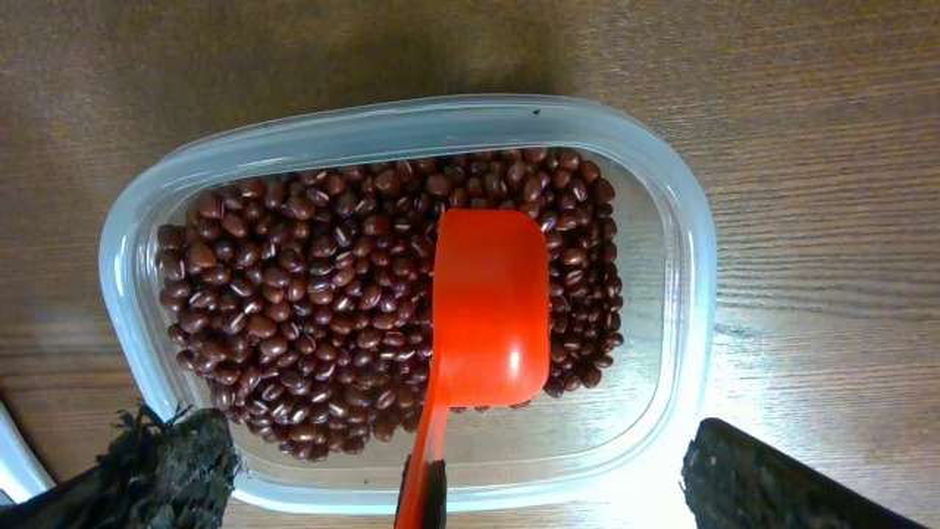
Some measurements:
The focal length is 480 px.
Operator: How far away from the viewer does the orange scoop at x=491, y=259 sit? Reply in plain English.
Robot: The orange scoop at x=491, y=259 appears at a camera distance of 124 millimetres.
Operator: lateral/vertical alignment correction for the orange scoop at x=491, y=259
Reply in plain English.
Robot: Getting the TCP in line with the orange scoop at x=491, y=259 takes 6 millimetres right and 20 millimetres up.
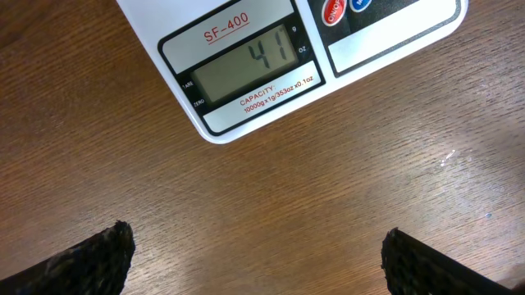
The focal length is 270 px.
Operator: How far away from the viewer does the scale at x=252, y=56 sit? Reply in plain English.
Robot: The scale at x=252, y=56 appears at a camera distance of 133 millimetres.
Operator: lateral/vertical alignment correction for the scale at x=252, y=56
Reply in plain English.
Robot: Getting the TCP in line with the scale at x=252, y=56 takes 5 millimetres left and 55 millimetres up.
